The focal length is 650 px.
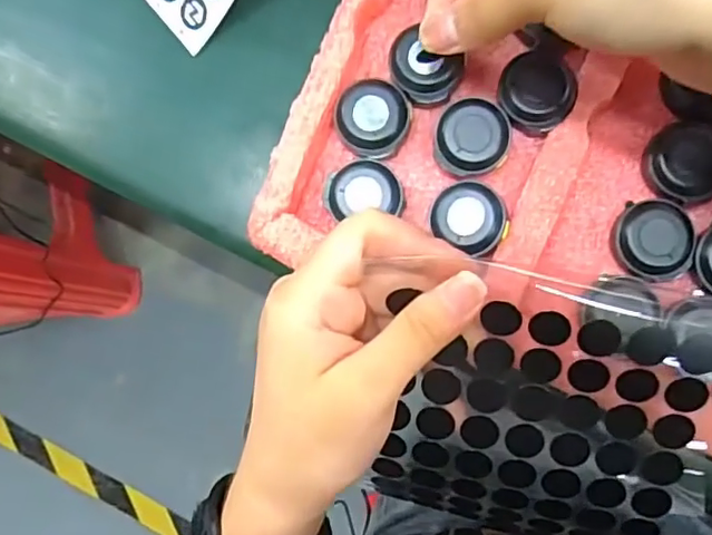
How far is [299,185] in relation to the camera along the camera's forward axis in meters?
0.260

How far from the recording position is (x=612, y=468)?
217 mm

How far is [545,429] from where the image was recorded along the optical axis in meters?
0.218

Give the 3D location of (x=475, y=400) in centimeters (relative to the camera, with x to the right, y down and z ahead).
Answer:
(4.2, 4.6, 22.1)

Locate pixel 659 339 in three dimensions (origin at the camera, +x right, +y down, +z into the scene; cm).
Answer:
(9.7, 2.3, 19.8)

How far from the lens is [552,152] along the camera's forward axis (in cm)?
24.2

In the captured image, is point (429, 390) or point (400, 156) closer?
point (429, 390)

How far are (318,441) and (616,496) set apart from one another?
0.359 ft

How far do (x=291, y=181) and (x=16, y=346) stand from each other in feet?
3.161

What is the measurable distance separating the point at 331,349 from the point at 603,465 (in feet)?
0.344

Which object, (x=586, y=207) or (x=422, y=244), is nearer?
(x=422, y=244)

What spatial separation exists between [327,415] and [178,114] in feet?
0.550

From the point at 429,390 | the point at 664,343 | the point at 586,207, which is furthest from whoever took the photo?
the point at 586,207

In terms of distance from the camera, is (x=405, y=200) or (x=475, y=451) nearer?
(x=475, y=451)

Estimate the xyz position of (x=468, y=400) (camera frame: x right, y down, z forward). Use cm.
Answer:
(3.9, 4.7, 22.2)

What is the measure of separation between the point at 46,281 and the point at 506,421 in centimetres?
80.4

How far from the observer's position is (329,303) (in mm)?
201

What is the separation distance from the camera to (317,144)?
262mm

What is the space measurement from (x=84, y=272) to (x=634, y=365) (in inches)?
36.61

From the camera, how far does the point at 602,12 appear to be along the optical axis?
0.169 m

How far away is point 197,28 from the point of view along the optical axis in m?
0.290

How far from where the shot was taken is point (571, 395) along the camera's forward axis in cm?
21.2

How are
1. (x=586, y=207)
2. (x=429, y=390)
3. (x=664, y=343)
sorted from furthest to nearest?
(x=586, y=207)
(x=429, y=390)
(x=664, y=343)
